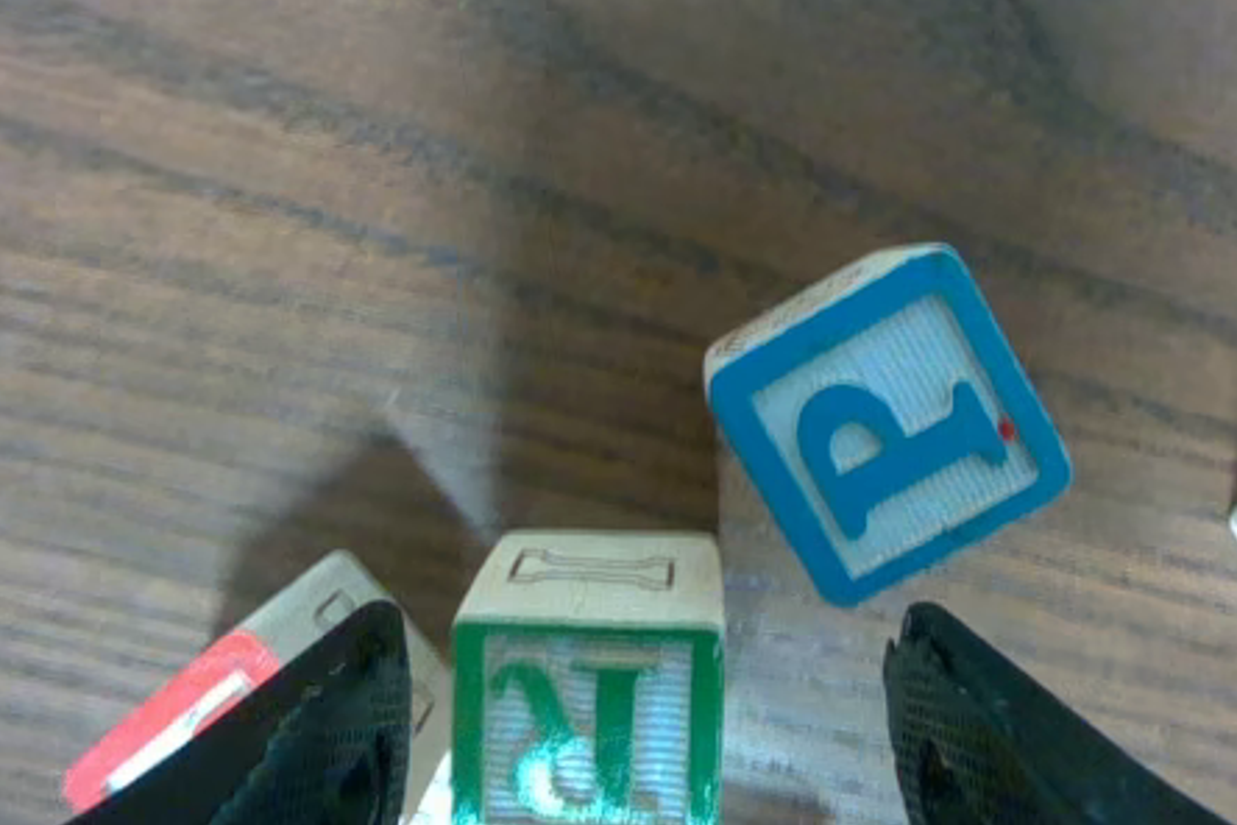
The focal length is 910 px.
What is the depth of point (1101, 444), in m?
0.123
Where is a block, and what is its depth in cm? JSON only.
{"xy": [892, 441], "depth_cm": 9.4}
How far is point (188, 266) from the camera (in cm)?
12.9
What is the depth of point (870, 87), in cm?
12.2
